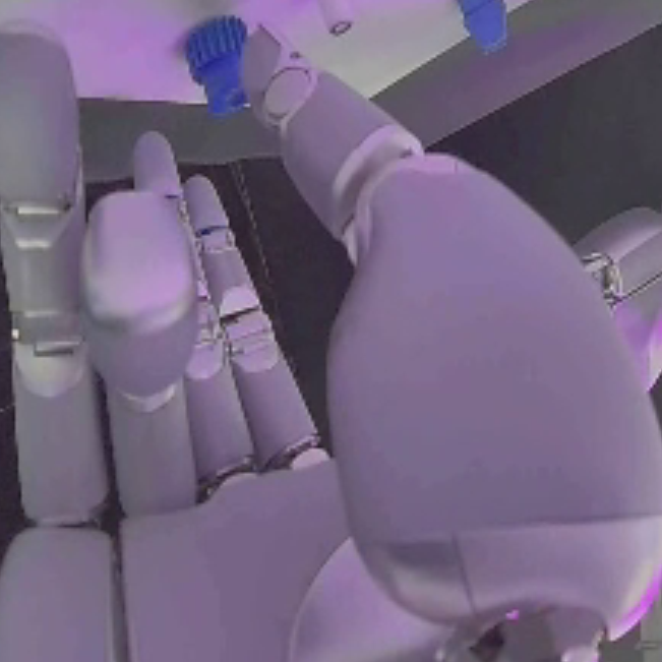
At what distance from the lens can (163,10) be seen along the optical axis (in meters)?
0.09

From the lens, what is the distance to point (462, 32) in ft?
0.68

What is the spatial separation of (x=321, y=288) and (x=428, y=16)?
737 mm

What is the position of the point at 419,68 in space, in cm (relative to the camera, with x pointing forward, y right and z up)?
(24.3, 5.9, 13.6)

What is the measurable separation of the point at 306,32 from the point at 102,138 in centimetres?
9.4

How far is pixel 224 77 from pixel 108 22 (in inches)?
1.47

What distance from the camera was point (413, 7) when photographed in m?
0.16

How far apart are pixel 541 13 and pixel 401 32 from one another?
0.428 ft

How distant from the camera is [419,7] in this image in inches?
6.29

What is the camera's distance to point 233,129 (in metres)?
0.22

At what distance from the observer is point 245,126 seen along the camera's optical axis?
0.22 meters

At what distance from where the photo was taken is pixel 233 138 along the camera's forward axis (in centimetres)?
23.2

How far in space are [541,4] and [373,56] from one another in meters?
0.12

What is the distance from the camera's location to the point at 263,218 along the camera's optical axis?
82.3 centimetres

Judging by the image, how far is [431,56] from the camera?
0.757 ft

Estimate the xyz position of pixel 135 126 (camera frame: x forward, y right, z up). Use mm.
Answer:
(155, -84, 67)

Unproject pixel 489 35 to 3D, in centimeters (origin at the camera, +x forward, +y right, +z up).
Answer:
(16.2, 7.6, 10.8)
